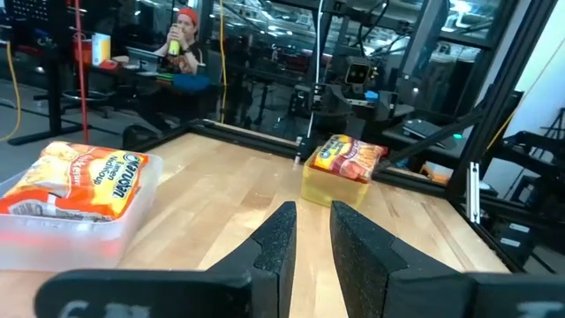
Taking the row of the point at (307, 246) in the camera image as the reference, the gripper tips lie above it.
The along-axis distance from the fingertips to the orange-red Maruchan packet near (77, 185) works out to 6.6 inches.
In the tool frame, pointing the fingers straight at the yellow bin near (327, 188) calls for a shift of 2.7 inches to the right and 7.0 inches down.
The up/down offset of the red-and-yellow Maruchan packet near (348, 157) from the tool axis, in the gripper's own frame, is 4.8 inches down.
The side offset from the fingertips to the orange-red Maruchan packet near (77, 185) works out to 8.9 inches to the left.
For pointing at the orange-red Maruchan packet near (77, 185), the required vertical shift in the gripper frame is down.
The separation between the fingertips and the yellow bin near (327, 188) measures 17.3 inches.
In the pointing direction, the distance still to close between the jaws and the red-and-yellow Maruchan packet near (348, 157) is 16.2 inches.
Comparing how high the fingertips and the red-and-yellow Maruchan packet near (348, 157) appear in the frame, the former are lower.
